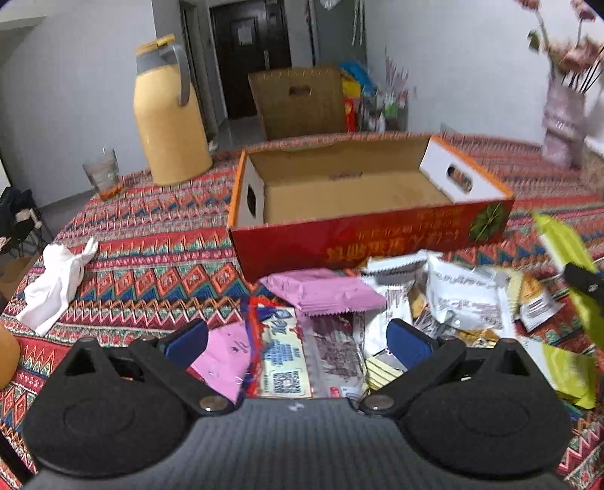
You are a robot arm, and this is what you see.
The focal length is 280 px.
Give me the depth of the point at (229, 120).
=> 4.34 metres
What distance is the point at (76, 164) from the camera at?
=> 2.40 metres
Depth estimate for the point at (361, 69), please.
=> 2.18 metres
How far into the scene is the point at (441, 112), counting from the camera?
=> 1.35 metres
